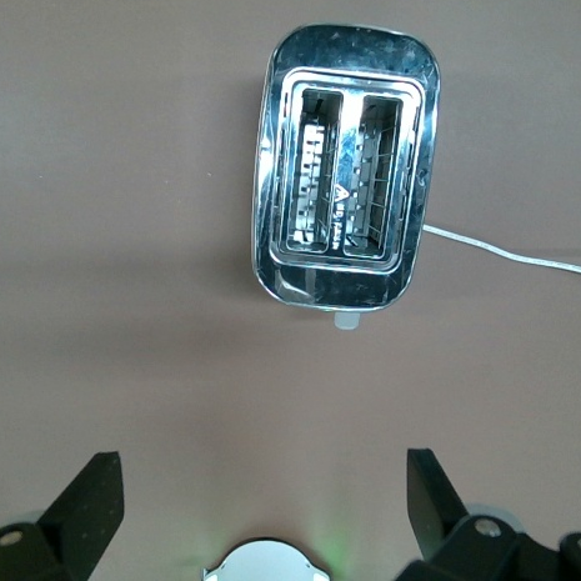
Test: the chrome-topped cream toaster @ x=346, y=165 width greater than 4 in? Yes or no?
Yes.
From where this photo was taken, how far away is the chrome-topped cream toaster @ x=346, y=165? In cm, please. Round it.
Approximately 43 cm.
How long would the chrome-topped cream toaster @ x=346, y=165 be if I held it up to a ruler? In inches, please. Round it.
That's around 10 in.
